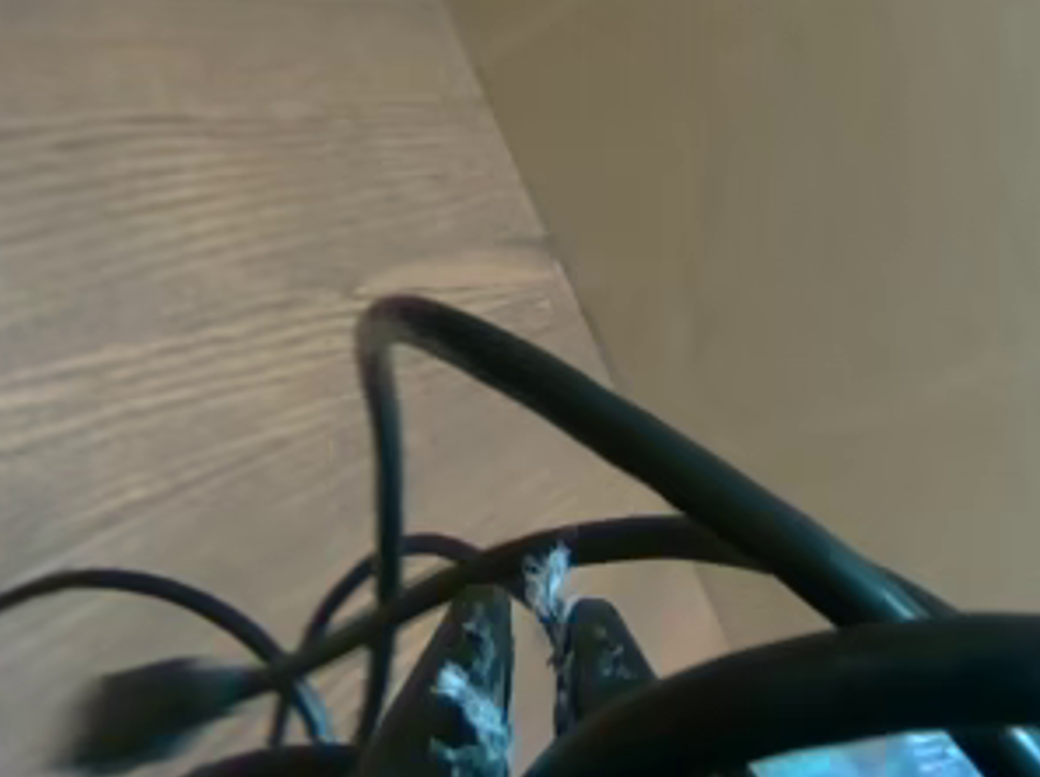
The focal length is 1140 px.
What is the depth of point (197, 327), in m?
0.596
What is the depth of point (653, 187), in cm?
88.3
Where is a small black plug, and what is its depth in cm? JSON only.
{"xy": [148, 705], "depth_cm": 48.9}
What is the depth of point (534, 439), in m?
0.803
